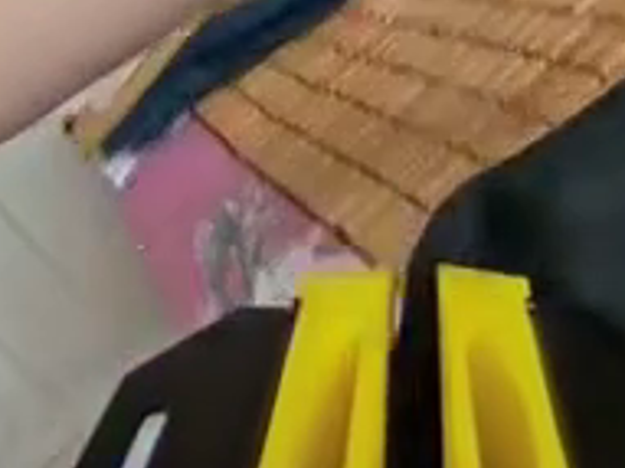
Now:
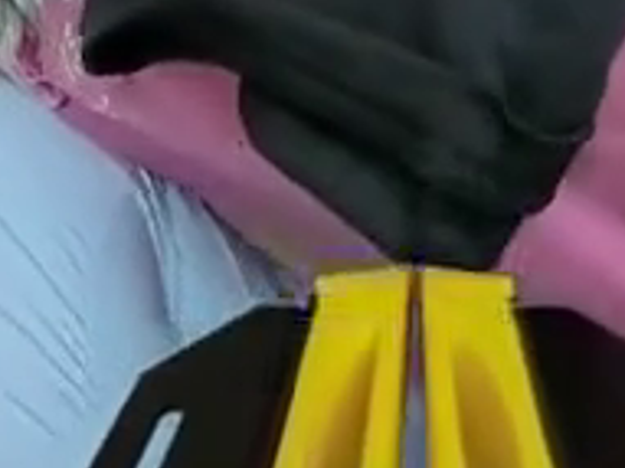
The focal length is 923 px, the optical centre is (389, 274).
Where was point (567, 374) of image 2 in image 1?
on the gripper
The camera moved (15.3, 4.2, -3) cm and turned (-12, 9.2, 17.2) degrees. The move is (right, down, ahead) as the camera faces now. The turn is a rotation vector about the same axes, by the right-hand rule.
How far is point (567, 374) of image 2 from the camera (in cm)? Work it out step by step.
Match in image 1: it moves with the camera, so can't triangulate
Depth ≈ 9.9 cm
